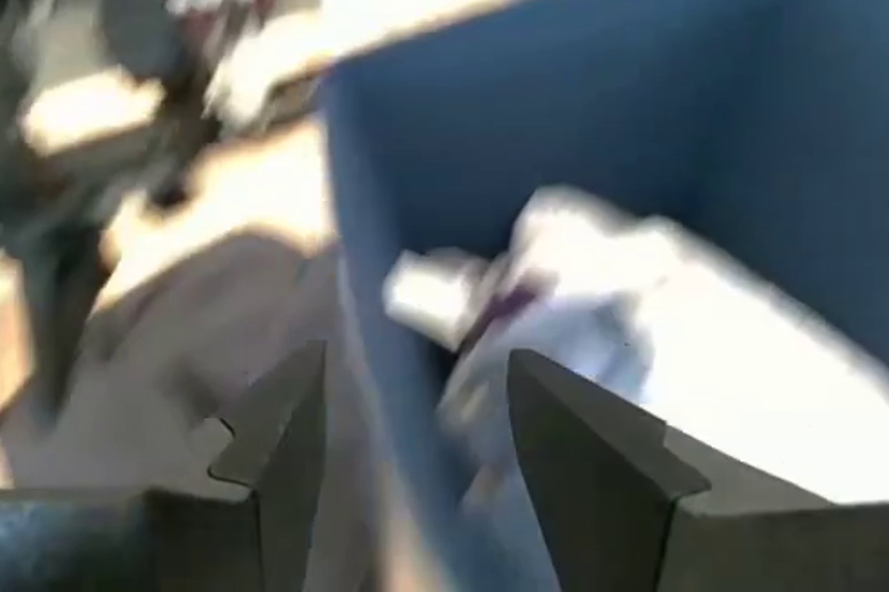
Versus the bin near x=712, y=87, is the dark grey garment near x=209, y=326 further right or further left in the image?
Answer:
left
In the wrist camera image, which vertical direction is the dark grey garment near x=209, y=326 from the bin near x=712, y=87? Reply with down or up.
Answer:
down
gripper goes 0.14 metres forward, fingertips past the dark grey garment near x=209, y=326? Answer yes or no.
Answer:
no
